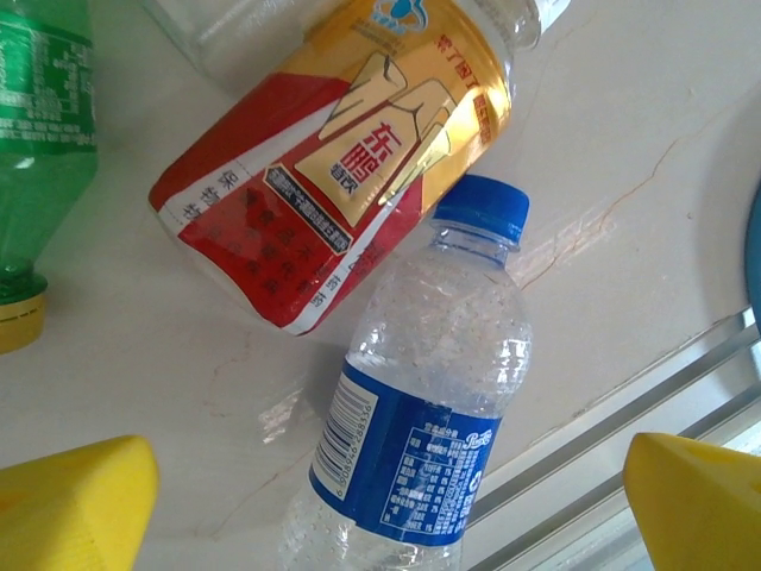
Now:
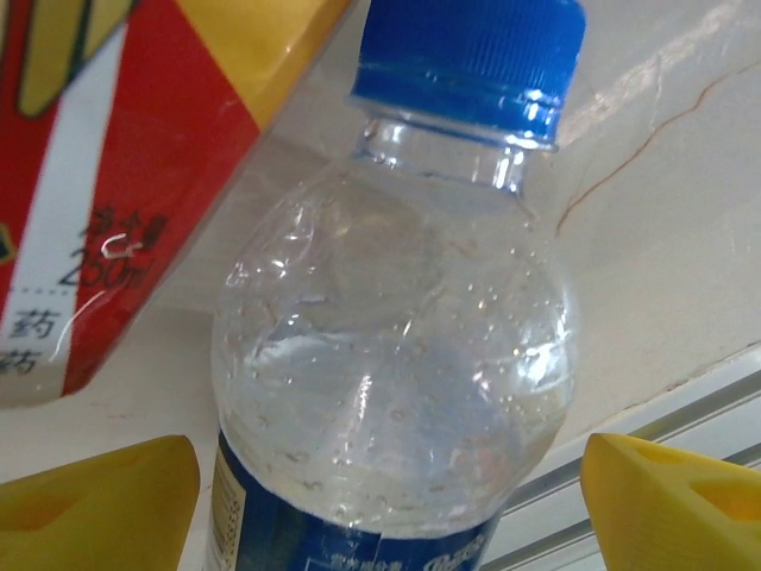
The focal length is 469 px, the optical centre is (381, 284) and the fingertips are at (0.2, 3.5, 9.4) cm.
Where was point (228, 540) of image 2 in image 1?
[357, 434]
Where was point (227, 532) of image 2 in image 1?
[356, 428]
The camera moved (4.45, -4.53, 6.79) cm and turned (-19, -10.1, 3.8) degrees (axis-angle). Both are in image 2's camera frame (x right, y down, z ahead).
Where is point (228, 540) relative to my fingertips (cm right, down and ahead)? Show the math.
Match in image 1: (357, 434)
Lens distortion: small
With the camera's turn undone = (357, 434) rotated by (19, 10.1, -3.8) degrees = (444, 272)
Parallax in y = 272 - 540 = -268 px
Pixels from centre = 272 - 284 = -12 px
Depth = (focal length * move down - pixels from centre * move ahead) / parallax = (469 * (-4.53) - (-12) * 6.79) / (-268) = (-2124.57 - (-81.48)) / (-268) = -2043.09 / (-268) = 7.6 cm
Right of the camera = (x - centre x) * depth / focal length = (228 - 381) * 7.6 / 469 = -2.5 cm
Down from the camera = (y - centre y) * depth / focal length = (540 - 284) * 7.6 / 469 = 4.1 cm
Offset = (right, down, depth) - fingertips = (-2.5, 4.1, 7.6) - (0.2, 3.5, 9.4) = (-2.7, 0.6, -1.8) cm
Between the fingers? maybe
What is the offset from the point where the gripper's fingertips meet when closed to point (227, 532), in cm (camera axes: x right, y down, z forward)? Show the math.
Match in image 1: (356, 428)
Lens distortion: small
With the camera's turn undone = (356, 428) rotated by (19, 10.1, -3.8) degrees = (443, 267)
Parallax in y = 267 - 532 = -265 px
Pixels from centre = 267 - 284 = -17 px
Depth = (focal length * move down - pixels from centre * move ahead) / parallax = (469 * (-4.53) - (-17) * 6.79) / (-265) = (-2124.57 - (-115.43)) / (-265) = -2009.14 / (-265) = 7.6 cm
Right of the camera = (x - centre x) * depth / focal length = (227 - 381) * 7.6 / 469 = -2.5 cm
Down from the camera = (y - centre y) * depth / focal length = (532 - 284) * 7.6 / 469 = 4.0 cm
Offset = (right, down, depth) - fingertips = (-2.5, 4.0, 7.6) - (0.2, 3.5, 9.4) = (-2.7, 0.5, -1.8) cm
Between the fingers? maybe
